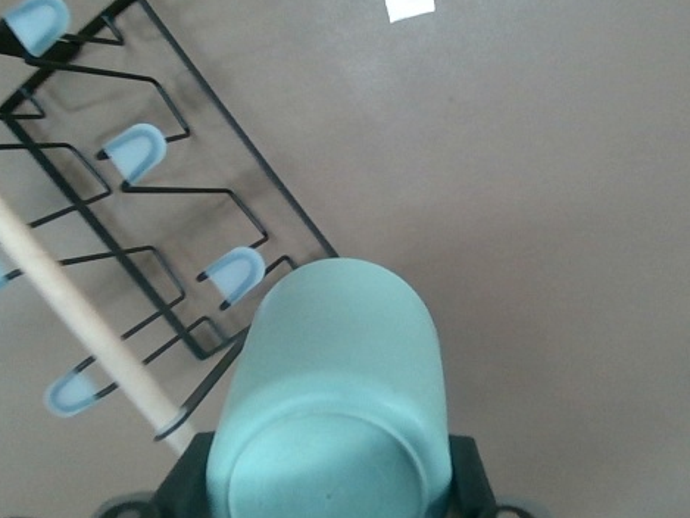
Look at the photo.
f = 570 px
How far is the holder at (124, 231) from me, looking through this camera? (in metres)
0.421 m
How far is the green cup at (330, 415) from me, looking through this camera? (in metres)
0.125 m
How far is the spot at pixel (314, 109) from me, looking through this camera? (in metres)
0.385 m
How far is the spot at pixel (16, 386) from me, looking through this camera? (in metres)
0.460 m
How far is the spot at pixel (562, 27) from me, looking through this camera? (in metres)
0.354 m
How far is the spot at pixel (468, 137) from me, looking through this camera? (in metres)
0.377 m
